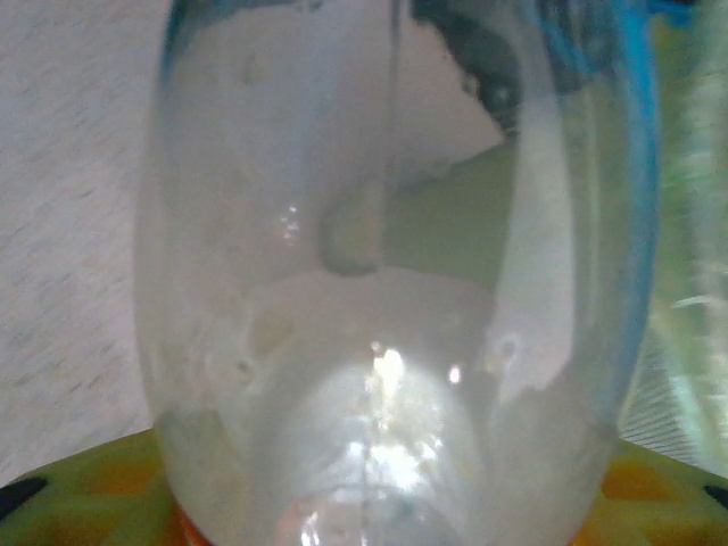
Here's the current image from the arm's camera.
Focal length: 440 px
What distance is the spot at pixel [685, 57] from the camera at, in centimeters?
Somewhere near 17.2 cm.
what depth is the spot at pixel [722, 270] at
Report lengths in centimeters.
Around 15.1 cm.
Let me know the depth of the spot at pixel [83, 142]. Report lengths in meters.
The camera is 0.288 m from the spot at pixel [83, 142].
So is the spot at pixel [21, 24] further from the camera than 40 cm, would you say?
No
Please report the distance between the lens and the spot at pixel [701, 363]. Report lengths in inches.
About 6.3 in from the camera.
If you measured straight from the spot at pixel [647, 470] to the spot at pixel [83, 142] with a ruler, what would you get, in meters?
roughly 0.338 m
